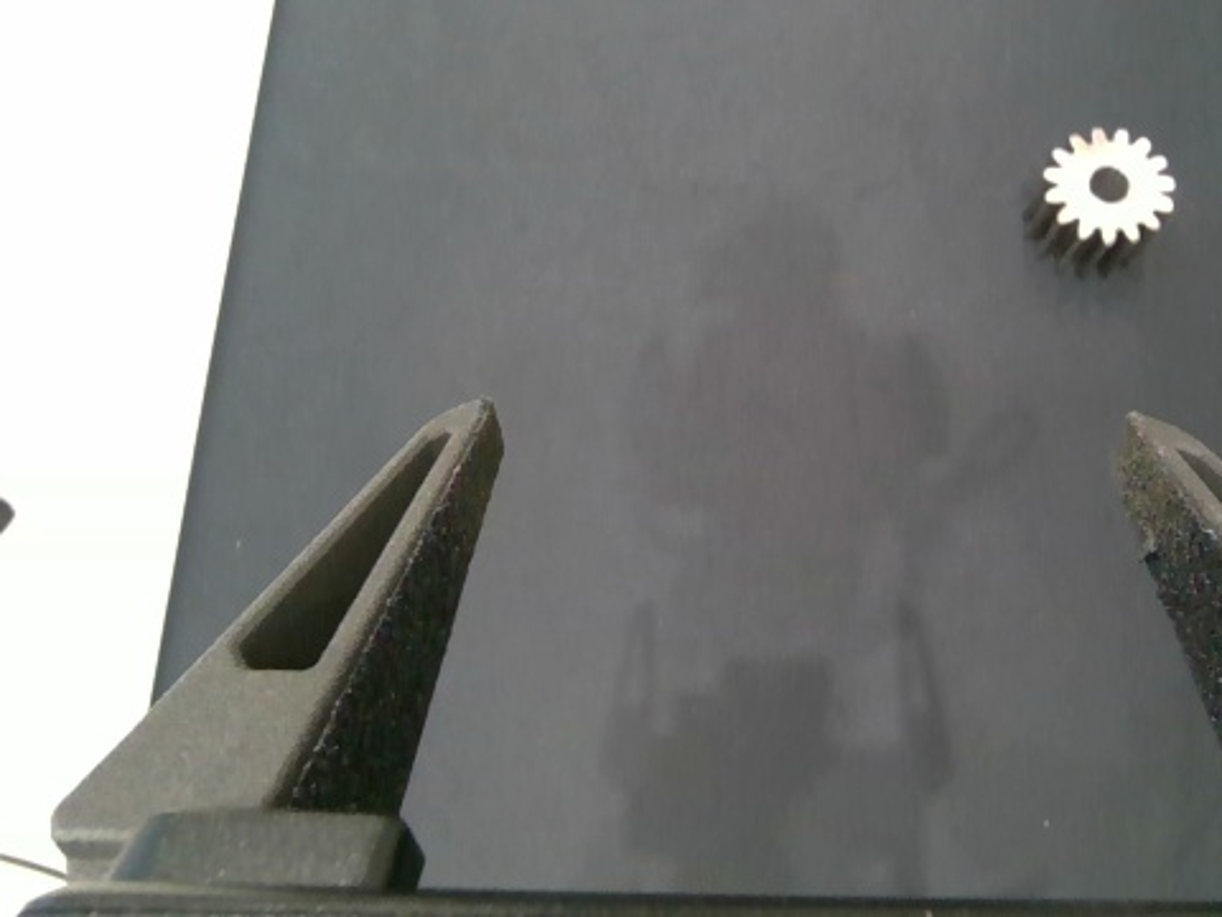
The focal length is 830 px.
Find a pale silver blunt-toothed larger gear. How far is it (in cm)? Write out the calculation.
Position in the image: (1103, 202)
Edges: (1044, 176), (1159, 225)
Size in the image = sqrt((1159 - 1044)^2 + (225 - 176)^2) = 125 px
Actual size ≈ 4.8 cm
Distance from the camera = focal length * actual size / size in the image = 830 * 4.8 / 125 = 31.9 cm
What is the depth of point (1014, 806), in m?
0.305
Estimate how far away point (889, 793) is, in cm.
30.8
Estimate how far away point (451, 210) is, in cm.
36.8
